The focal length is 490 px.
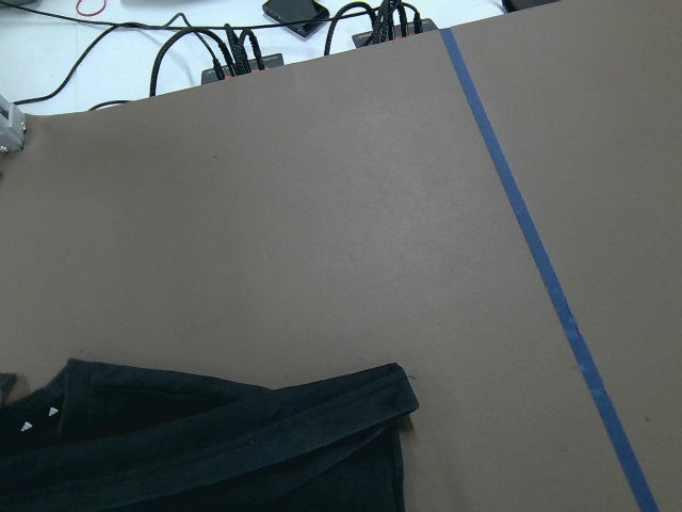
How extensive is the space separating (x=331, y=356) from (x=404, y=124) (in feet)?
0.647

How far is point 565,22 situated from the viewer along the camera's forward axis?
433mm

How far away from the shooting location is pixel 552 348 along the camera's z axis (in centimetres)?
31.7

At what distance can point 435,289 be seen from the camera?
13.38 inches

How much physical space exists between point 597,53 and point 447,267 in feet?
0.784

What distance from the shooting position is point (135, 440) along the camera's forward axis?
12.03 inches

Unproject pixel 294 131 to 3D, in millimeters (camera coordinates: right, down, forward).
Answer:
(-39, -101, 405)

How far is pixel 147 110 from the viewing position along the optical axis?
42.5 cm

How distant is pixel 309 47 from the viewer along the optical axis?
1.905 ft

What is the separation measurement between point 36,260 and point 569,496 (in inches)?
15.51

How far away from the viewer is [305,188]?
0.382 m

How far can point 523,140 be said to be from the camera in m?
0.385

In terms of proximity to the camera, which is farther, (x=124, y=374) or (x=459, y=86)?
(x=459, y=86)

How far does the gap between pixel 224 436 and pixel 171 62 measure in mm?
474

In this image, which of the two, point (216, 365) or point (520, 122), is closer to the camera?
point (216, 365)

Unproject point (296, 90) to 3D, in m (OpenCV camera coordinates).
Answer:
(-0.039, -0.141, 0.424)

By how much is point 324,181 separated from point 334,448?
7.62 inches

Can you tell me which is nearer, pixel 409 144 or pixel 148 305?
pixel 148 305

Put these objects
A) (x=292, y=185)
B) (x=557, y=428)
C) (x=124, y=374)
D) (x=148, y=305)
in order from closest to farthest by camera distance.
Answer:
(x=557, y=428), (x=124, y=374), (x=148, y=305), (x=292, y=185)

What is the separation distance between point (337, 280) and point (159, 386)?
0.447 feet

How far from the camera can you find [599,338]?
31.8 cm

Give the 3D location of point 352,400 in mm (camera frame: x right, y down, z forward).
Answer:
(6, 91, 308)

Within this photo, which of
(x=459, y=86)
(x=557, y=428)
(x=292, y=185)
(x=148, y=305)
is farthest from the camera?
(x=459, y=86)
